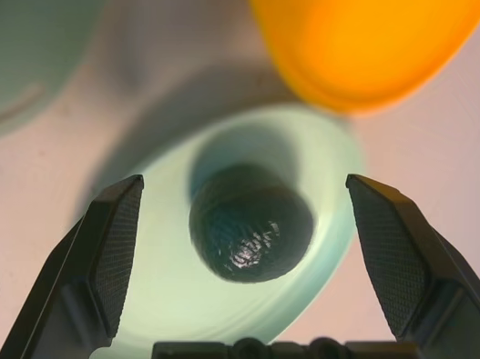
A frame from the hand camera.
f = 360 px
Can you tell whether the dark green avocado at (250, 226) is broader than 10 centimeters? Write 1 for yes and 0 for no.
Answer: 0
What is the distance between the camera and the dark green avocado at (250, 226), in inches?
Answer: 6.5
